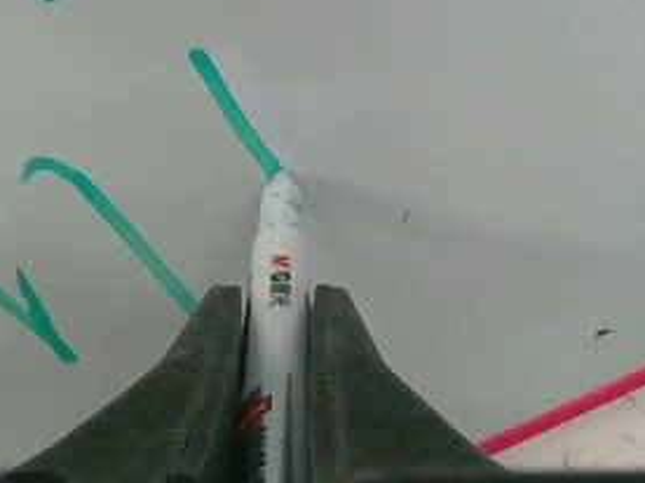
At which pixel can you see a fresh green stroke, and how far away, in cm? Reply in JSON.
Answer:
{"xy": [233, 109], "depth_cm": 16.9}

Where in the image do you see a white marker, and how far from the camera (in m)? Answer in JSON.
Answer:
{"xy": [273, 268], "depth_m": 0.145}

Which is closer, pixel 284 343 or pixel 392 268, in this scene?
pixel 284 343

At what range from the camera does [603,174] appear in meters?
0.195

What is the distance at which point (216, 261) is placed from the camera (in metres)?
0.191

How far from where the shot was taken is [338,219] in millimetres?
189

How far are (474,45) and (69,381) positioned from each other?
0.369ft

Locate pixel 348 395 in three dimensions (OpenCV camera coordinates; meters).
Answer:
(0.003, 0.016, 0.100)

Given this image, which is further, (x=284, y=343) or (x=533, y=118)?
(x=533, y=118)

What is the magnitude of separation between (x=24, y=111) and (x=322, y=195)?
59 millimetres

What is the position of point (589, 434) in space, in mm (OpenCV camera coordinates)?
(76, 55, 264)

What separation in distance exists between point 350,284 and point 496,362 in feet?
0.159

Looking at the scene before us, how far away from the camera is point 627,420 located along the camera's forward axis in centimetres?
26.3

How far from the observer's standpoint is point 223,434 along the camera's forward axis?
3.94 inches

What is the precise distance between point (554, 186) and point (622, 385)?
0.075m

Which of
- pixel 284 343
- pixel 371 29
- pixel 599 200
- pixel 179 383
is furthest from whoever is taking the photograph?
pixel 599 200

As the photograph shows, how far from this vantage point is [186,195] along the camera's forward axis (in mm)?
180

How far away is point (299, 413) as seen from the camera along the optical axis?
4.59 inches

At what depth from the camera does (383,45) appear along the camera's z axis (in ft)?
0.547
